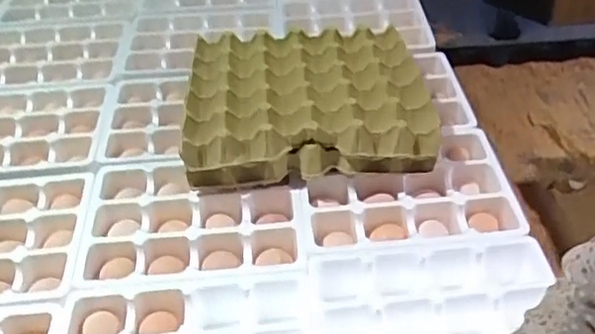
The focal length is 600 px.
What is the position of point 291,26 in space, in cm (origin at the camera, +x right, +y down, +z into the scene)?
(-1.3, -28.5, 122.0)

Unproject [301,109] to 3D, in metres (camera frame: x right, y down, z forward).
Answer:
(0.005, -0.071, 0.744)

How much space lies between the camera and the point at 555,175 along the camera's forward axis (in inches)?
88.65

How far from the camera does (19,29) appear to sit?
1.080 meters

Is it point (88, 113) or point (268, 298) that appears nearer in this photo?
point (268, 298)

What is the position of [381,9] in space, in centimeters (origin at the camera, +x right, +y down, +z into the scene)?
(16.2, -30.6, 117.1)

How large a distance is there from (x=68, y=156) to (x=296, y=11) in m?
0.580

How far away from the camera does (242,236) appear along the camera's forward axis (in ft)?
2.230

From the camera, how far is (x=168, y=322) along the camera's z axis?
0.630m

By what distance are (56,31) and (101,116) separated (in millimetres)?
308

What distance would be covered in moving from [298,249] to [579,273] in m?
0.382

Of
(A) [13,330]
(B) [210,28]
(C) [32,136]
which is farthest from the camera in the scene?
(B) [210,28]

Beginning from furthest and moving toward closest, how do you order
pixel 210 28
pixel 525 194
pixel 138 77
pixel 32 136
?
1. pixel 525 194
2. pixel 210 28
3. pixel 138 77
4. pixel 32 136

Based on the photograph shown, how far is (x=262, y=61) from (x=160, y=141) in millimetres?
182

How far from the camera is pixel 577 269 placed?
13.43 inches

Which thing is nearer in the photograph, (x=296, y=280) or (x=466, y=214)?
(x=296, y=280)

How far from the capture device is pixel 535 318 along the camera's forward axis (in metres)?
0.364

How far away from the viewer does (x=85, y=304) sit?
24.42 inches

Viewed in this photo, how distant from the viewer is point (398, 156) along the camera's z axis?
27.90 inches

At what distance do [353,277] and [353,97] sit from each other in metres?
0.241

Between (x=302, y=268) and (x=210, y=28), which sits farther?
(x=210, y=28)

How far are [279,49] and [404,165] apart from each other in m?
0.285

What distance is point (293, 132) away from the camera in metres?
0.709
